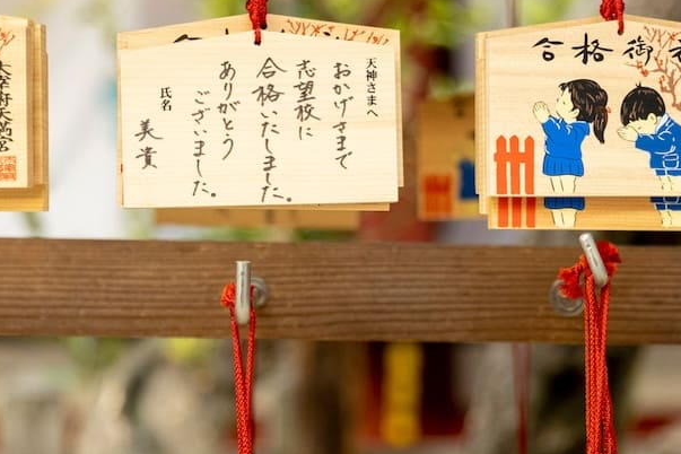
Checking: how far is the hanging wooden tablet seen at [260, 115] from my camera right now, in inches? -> Approximately 34.0 in.
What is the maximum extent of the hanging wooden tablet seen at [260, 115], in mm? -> around 143 mm
